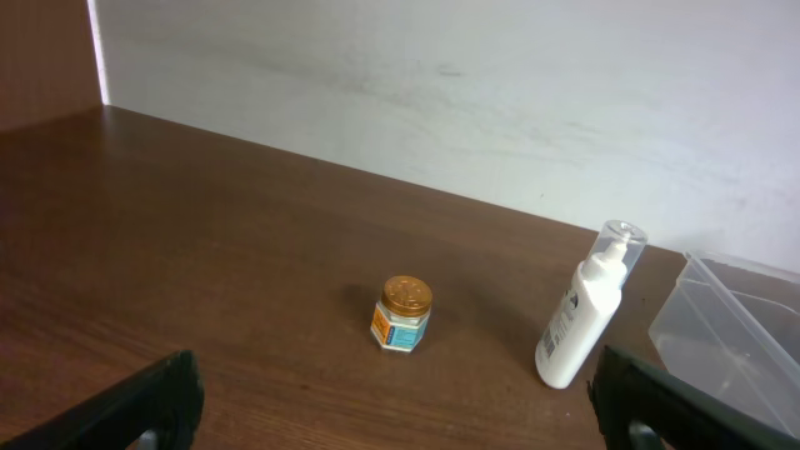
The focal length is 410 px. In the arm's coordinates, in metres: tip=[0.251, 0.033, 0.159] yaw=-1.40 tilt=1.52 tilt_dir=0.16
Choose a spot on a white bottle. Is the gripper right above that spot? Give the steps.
White bottle: at (590, 301)
Going straight down, the gripper lands: below the image
Gap right in the image ≈ 0.151 m
Gap up in the image ≈ 0.153 m
Image right, in the arm's axes = (cos(yaw), sin(yaw)) = (cos(-1.40), sin(-1.40)) = (0.170, -0.985)
Image up, in the arm's axes = (-sin(yaw), cos(yaw)) = (0.985, 0.170)
Move = gap right × image right + gap up × image up = 0.151 × (0.170, -0.985) + 0.153 × (0.985, 0.170) = (0.176, -0.123) m
New position = tip + move = (0.251, 0.033) + (0.176, -0.123) = (0.427, -0.090) m
Distance to move = √(0.176² + (-0.123)²) = 0.215 m
Lined up (within 0.02 m)? 0.215 ≥ 0.02, so no
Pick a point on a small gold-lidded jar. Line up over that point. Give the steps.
Small gold-lidded jar: at (401, 316)
Going straight down, the gripper lands: below the image
Gap right in the image ≈ 0.028 m
Gap up in the image ≈ 0.165 m
Image right, in the arm's axes = (cos(yaw), sin(yaw)) = (cos(-1.40), sin(-1.40)) = (0.170, -0.985)
Image up, in the arm's axes = (-sin(yaw), cos(yaw)) = (0.985, 0.170)
Move = gap right × image right + gap up × image up = 0.028 × (0.170, -0.985) + 0.165 × (0.985, 0.170) = (0.167, 0.000) m
New position = tip + move = (0.251, 0.033) + (0.167, 0.000) = (0.418, 0.033) m
Distance to move = √(0.167² + 0.000²) = 0.167 m
Already lined up (within 0.02 m)? 0.167 ≥ 0.02, so no
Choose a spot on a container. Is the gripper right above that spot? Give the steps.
Container: at (726, 325)
Going straight down, the gripper lands: below the image
Gap right in the image ≈ 0.273 m
Gap up in the image ≈ 0.165 m
Image right, in the arm's axes = (cos(yaw), sin(yaw)) = (cos(-1.40), sin(-1.40)) = (0.170, -0.985)
Image up, in the arm's axes = (-sin(yaw), cos(yaw)) = (0.985, 0.170)
Move = gap right × image right + gap up × image up = 0.273 × (0.170, -0.985) + 0.165 × (0.985, 0.170) = (0.209, -0.241) m
New position = tip + move = (0.251, 0.033) + (0.209, -0.241) = (0.460, -0.208) m
Distance to move = √(0.209² + (-0.241)²) = 0.319 m
Lined up (within 0.02 m)? 0.319 ≥ 0.02, so no
